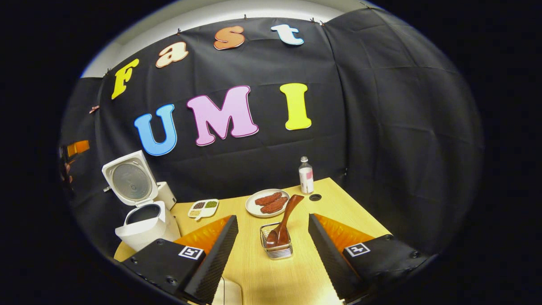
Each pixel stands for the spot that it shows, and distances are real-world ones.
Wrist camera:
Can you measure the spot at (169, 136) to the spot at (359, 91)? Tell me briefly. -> Somewhere around 117.4cm.
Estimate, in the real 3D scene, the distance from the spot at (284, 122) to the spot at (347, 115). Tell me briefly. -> I get 43.1cm.
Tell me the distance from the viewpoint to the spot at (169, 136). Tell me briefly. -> 68.1cm from the camera.
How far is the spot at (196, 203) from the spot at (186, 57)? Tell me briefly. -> About 99.6cm apart.
